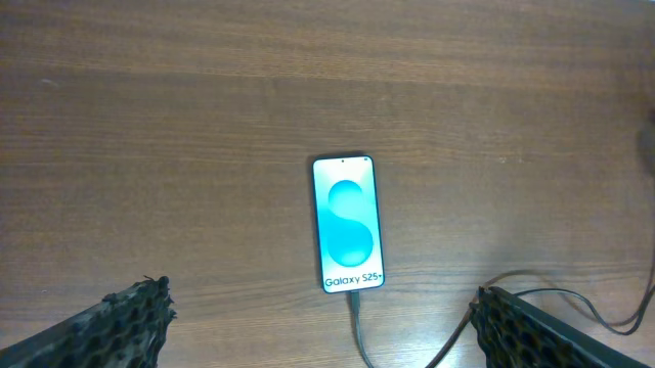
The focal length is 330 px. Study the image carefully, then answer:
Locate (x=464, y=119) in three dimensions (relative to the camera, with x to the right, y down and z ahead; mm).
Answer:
(182, -88, 442)

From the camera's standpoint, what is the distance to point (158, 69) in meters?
0.377

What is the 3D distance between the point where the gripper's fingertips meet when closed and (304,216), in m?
0.300

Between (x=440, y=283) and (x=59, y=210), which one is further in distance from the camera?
(x=440, y=283)

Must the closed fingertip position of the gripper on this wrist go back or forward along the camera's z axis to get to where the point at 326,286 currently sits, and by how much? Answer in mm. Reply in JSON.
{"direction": "forward", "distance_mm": 291}

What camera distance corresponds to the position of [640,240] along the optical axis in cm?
47.8

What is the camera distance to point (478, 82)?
450 millimetres

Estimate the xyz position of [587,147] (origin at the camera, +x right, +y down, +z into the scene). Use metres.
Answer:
(0.375, -0.053, 0.474)

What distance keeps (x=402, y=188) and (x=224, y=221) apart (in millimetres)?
219

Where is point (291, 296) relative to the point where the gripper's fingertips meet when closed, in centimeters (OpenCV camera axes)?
(-4.2, 9.6, 28.9)

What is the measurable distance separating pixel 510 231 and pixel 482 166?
9.5 centimetres

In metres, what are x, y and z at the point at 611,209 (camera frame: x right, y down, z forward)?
(0.408, 0.035, 0.473)

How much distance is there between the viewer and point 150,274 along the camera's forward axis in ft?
1.180

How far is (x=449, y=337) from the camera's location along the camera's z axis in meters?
0.416

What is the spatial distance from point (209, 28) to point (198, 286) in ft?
0.983

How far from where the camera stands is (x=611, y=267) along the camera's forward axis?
0.466m

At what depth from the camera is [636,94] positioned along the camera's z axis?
0.497m

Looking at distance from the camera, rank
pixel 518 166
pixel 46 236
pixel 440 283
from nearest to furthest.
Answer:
pixel 46 236, pixel 440 283, pixel 518 166

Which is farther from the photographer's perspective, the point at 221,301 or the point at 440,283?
the point at 440,283

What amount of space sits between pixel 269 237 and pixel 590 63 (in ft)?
1.719

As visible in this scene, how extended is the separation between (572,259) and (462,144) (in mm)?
226

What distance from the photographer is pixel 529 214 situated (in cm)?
44.9

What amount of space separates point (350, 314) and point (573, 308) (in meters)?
0.315

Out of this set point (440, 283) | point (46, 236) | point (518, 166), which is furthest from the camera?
point (518, 166)

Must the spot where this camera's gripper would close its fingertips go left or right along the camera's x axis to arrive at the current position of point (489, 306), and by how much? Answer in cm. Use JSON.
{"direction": "right", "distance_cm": 4.4}

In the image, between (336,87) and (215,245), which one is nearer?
(215,245)

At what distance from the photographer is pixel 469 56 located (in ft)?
1.476
